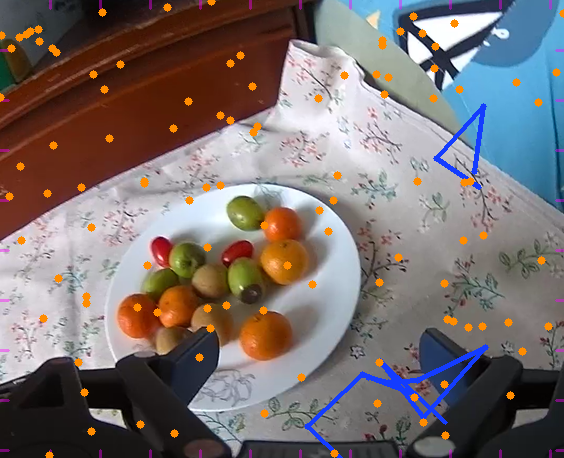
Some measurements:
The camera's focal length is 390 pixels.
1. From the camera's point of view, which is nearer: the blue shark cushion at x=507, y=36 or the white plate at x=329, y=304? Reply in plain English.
It looks like the blue shark cushion is nearer.
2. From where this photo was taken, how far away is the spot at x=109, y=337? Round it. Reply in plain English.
The spot at x=109, y=337 sits about 28 centimeters away.
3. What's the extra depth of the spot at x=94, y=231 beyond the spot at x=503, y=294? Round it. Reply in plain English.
Just about 14 centimeters.
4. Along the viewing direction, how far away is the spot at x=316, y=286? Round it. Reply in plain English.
The spot at x=316, y=286 sits about 28 centimeters away.
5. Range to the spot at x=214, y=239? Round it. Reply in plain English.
Somewhere near 34 centimeters.
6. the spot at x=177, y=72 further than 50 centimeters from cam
No.
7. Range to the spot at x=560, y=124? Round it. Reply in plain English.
Looks like 16 centimeters.
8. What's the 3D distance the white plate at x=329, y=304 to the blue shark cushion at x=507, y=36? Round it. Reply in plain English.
Close to 21 centimeters.
